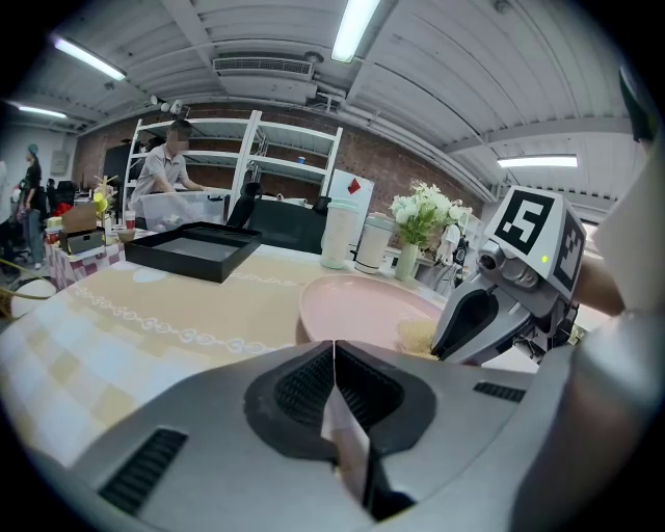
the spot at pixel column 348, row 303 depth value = 25 cm.
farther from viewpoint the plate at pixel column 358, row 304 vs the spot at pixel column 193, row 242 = The spot at pixel column 193, row 242.
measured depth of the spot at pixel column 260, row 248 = 45 cm.
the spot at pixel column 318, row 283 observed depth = 24 cm.
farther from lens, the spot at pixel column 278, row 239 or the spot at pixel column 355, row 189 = The spot at pixel column 355, row 189.
